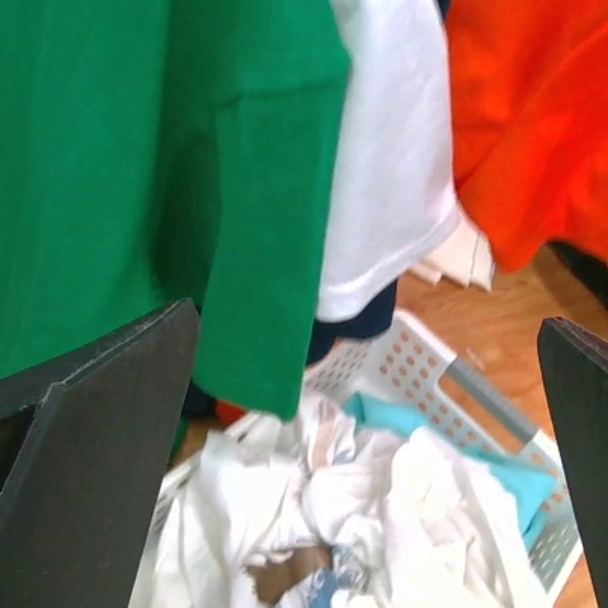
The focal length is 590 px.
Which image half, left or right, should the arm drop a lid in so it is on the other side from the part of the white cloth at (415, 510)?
Left.
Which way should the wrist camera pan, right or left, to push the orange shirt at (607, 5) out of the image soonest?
Left.
